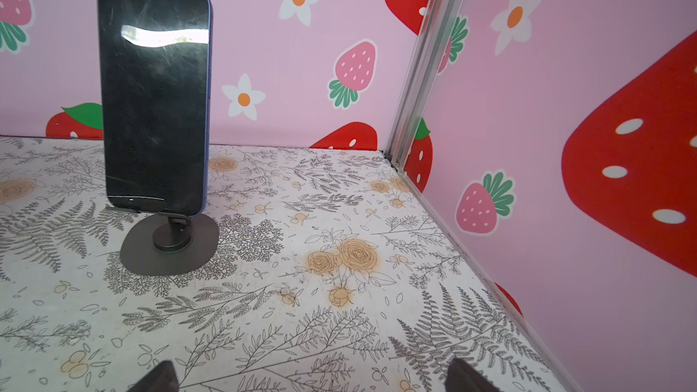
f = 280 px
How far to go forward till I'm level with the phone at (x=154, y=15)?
0.156 m
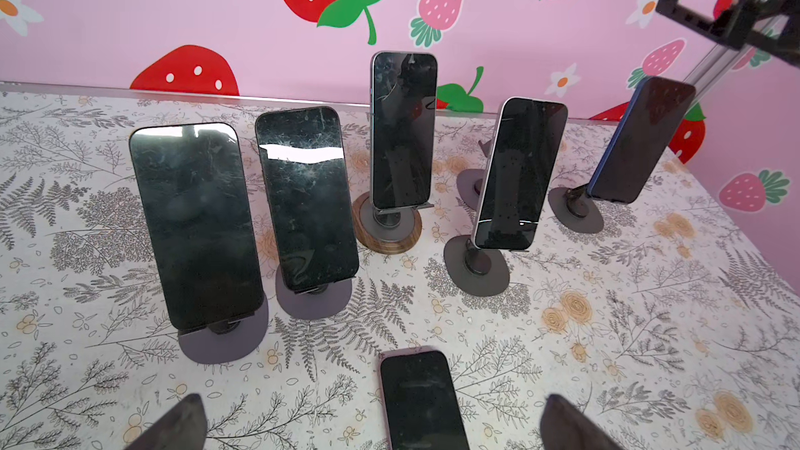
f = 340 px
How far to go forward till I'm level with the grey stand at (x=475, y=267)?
0.286 m
